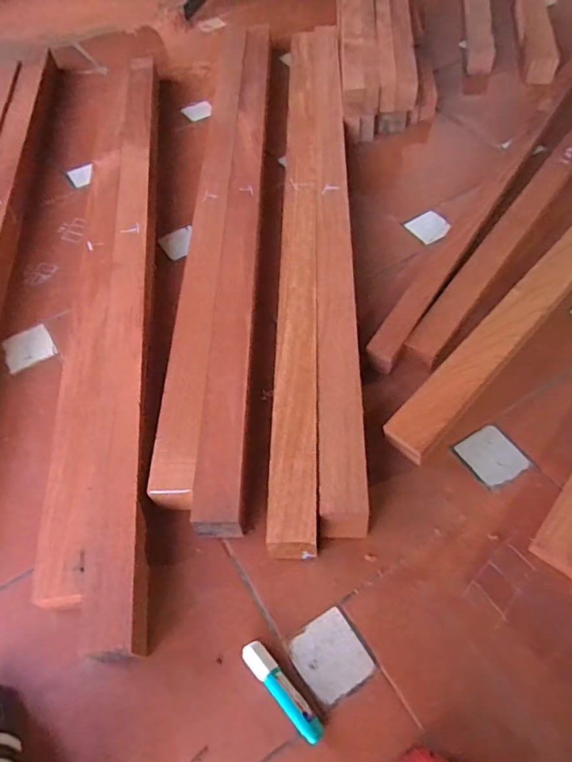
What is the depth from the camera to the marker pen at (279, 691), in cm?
52.5
